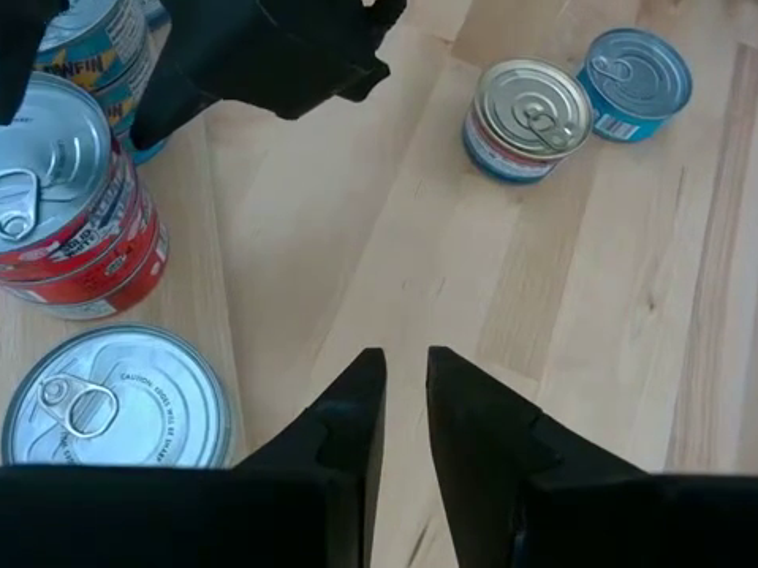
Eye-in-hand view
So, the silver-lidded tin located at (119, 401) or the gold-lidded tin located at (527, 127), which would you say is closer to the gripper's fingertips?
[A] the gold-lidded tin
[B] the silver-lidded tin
B
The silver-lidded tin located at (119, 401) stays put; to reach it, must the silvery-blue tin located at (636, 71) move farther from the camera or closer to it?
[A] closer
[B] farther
A
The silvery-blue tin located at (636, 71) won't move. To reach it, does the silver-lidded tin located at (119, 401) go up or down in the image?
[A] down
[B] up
B
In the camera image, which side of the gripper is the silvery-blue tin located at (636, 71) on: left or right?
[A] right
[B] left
A
